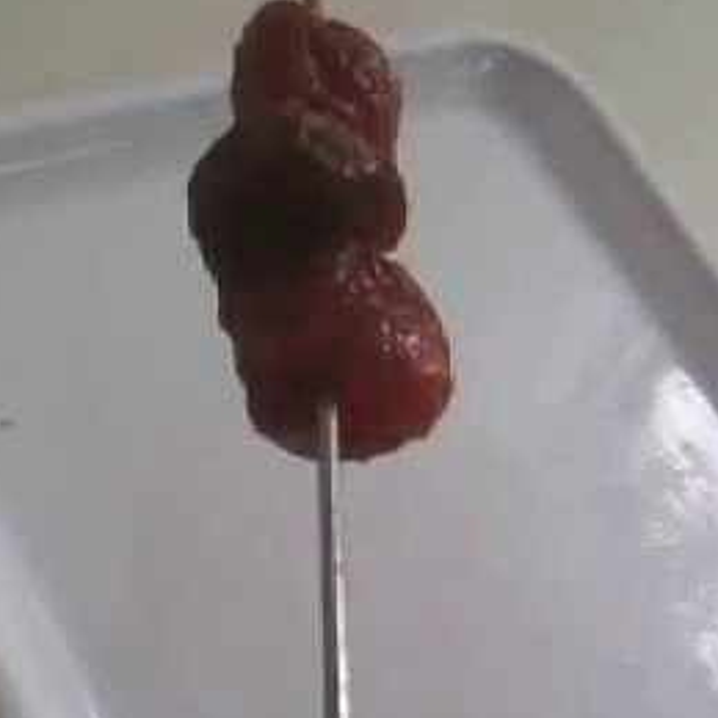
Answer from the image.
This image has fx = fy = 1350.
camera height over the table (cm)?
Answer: Approximately 21.5 cm
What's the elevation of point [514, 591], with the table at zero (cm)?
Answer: Approximately 0.0 cm
